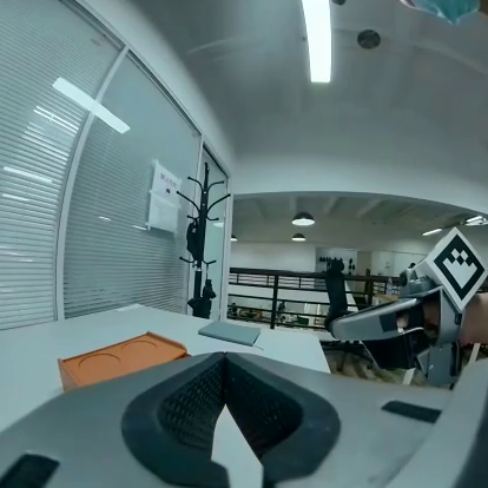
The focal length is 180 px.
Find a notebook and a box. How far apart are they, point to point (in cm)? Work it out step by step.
Notebook: pixel (231, 334), depth ≈ 67.0 cm
Box: pixel (122, 357), depth ≈ 33.5 cm
Offset in the image plane ≈ 26.2 cm
Depth offset = 67.0 - 33.5 = 33.5 cm
Distance = √(offset in the image plane² + depth offset²) = √(26.2² + 33.5²) = 42.5 cm
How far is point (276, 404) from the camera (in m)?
0.063
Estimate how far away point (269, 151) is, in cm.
252.5
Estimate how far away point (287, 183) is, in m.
2.444
